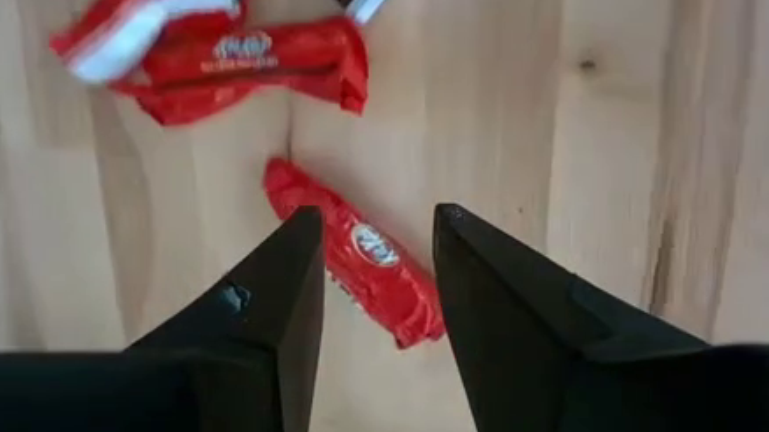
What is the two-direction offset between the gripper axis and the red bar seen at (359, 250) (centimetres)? left by 0.4 cm, then down by 5.1 cm
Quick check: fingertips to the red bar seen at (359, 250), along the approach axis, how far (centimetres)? 7.9 cm
